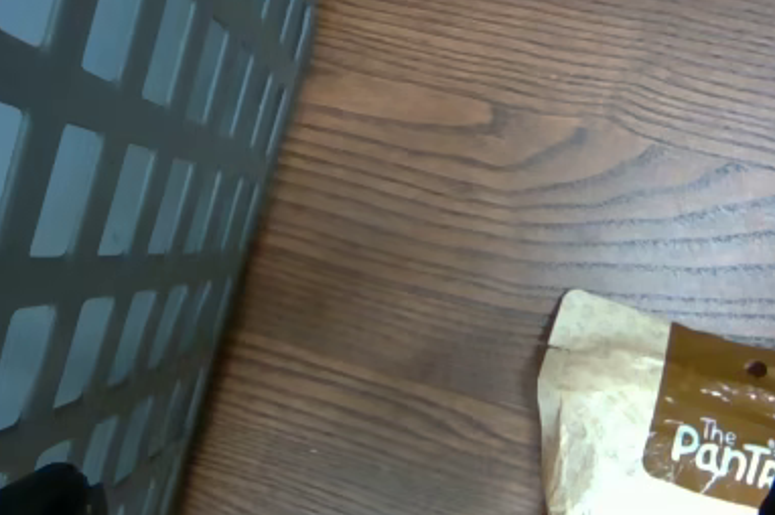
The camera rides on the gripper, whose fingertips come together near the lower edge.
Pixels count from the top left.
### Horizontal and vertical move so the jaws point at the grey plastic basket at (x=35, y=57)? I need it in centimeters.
7.2 cm left; 5.4 cm up

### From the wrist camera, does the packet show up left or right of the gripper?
Right

